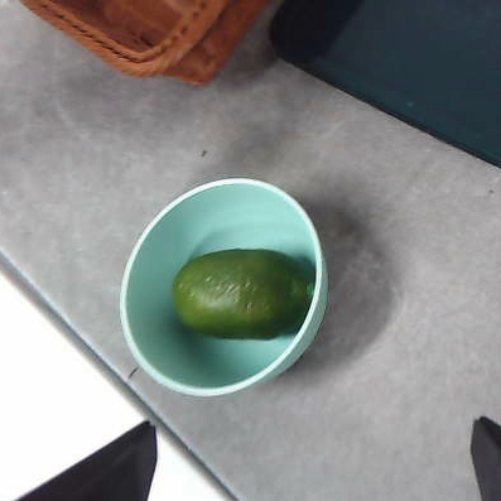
Is the dull green avocado inside a full-height crop that spans from the image's right edge to the gripper?
no

During a right-to-left gripper sweep in the camera's view, is the dull green avocado reached before or after the gripper's present spot?
after

